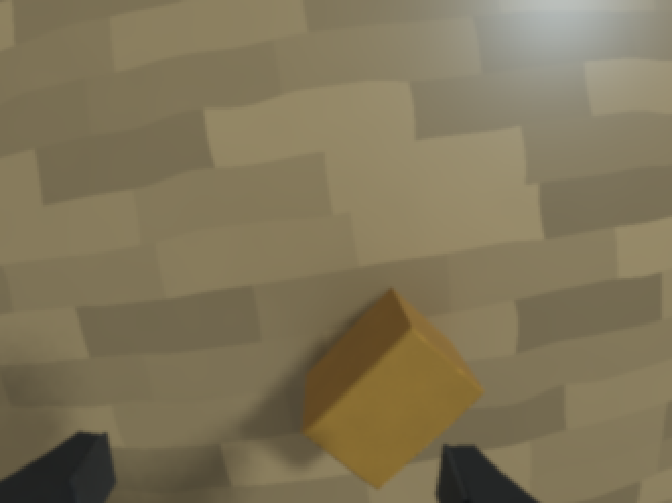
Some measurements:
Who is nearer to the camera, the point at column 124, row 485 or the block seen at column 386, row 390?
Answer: the block seen at column 386, row 390
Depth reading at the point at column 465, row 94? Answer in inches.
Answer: 7.6 inches
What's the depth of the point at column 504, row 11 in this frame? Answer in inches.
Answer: 7.3 inches
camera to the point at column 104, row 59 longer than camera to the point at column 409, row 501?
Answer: no
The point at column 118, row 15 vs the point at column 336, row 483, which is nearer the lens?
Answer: the point at column 118, row 15
